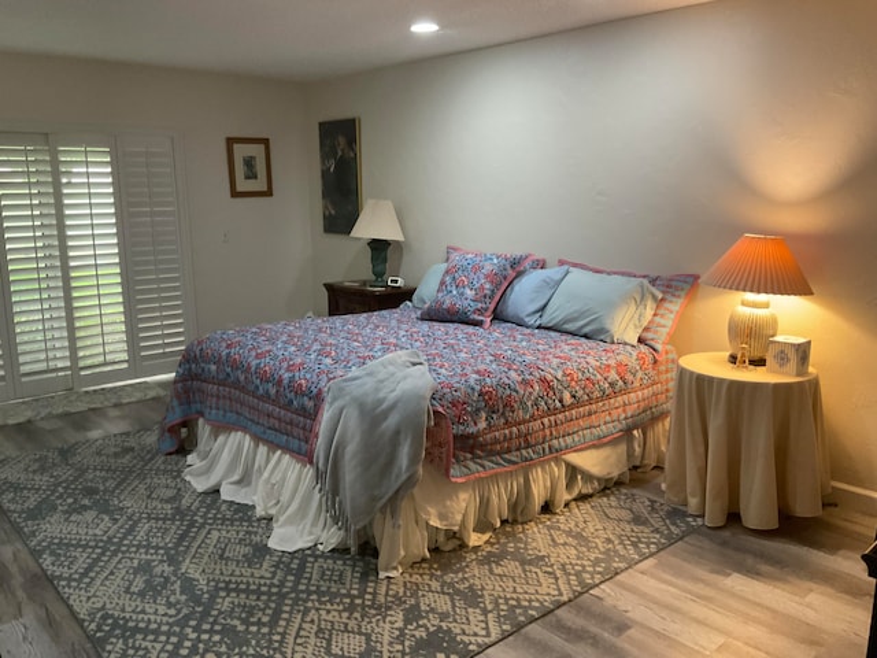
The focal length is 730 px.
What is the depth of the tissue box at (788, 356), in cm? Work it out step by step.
Edge pixels: (766, 356), (810, 356)
Physical size ≈ 17.9 cm
Apparent size = 810 − 766 = 44 px
Distance = focal length × physical size / apparent size = 730 × 17.9 / 44 = 297.0 cm
